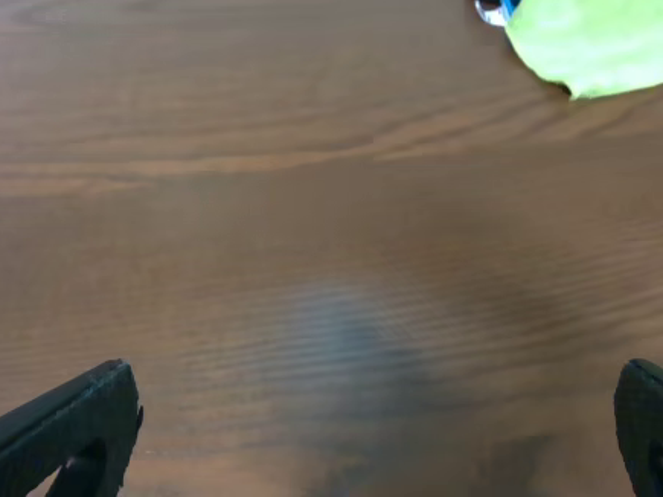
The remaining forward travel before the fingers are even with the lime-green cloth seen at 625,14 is 14.0 in.
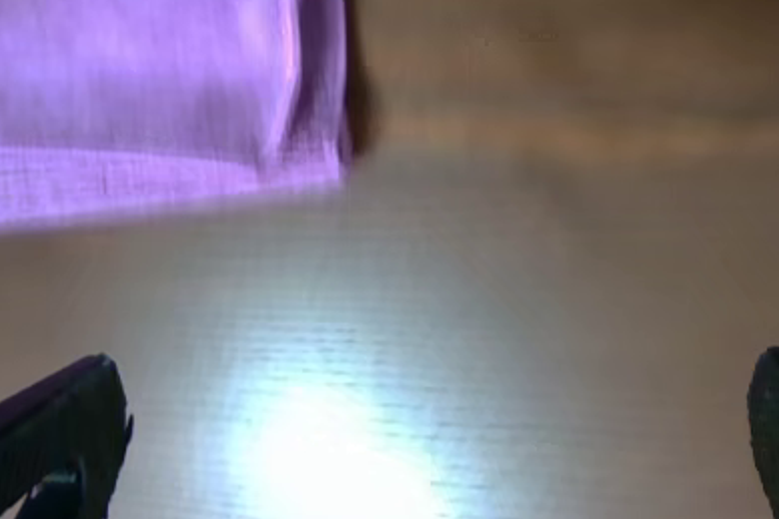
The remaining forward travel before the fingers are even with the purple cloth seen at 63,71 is 5.5 in.
